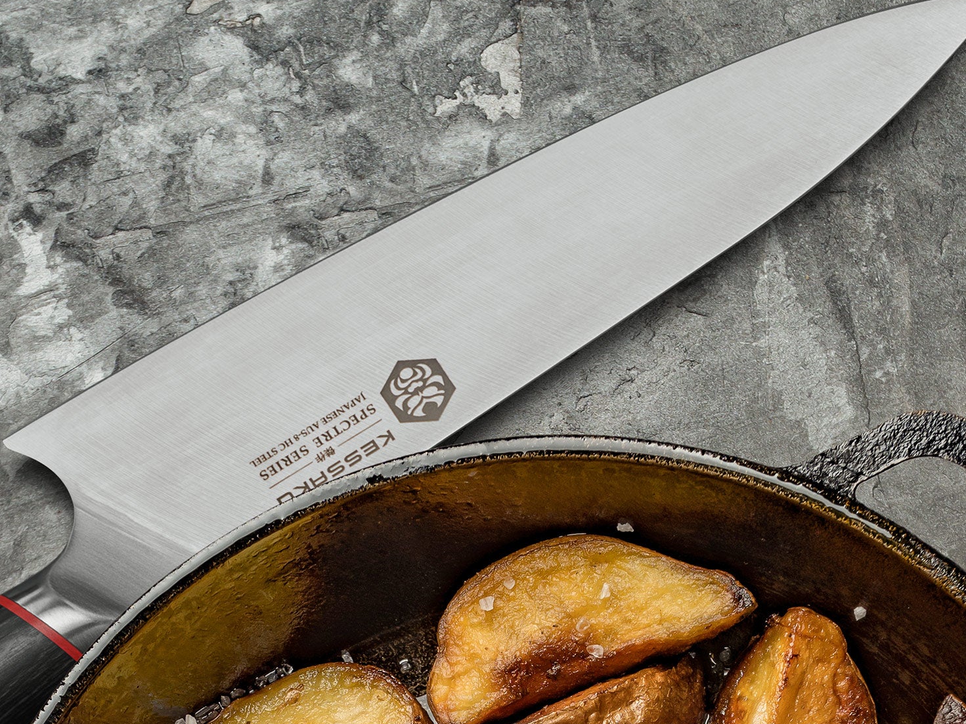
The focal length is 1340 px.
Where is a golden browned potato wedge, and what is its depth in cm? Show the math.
Location: (569, 623)
Endpoints: (429, 670), (729, 575)
Size in the image = sqrt((729 - 429)^2 + (670 - 575)^2) = 315 px
Physical size ≈ 5.6 cm
Distance = focal length * physical size / size in the image = 1340 * 5.6 / 315 = 23.8 cm
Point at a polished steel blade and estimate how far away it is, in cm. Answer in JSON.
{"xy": [464, 292], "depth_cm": 28.4}
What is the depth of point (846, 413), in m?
0.296
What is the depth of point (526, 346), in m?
0.285
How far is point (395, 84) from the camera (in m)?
0.314
